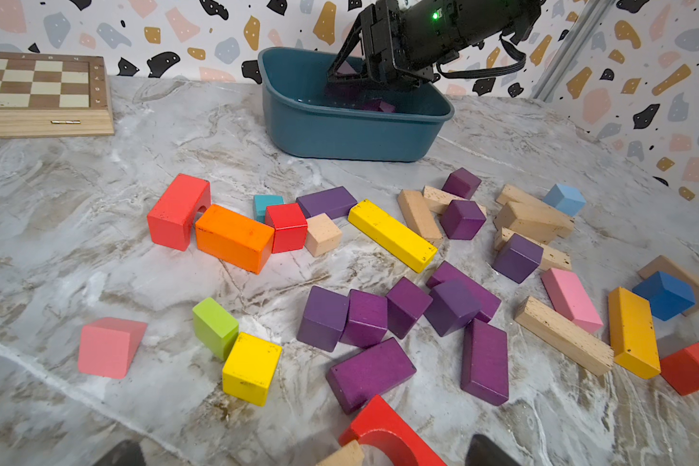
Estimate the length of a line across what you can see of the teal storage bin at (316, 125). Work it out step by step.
Physical size ≈ 22.1 cm
Edges: (263, 99), (451, 118)
Size in the image = √((451 - 263)² + (118 - 99)²) = 189 px
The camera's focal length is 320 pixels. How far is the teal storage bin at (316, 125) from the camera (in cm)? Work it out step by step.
Distance from the camera = focal length × physical size / size in the image = 320 × 22.1 / 189 = 37.4 cm
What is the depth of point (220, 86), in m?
0.45
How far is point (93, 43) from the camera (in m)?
0.44
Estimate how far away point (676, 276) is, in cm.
34.5
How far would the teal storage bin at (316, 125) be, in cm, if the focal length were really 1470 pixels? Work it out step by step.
Distance from the camera = focal length × physical size / size in the image = 1470 × 22.1 / 189 = 171.9 cm
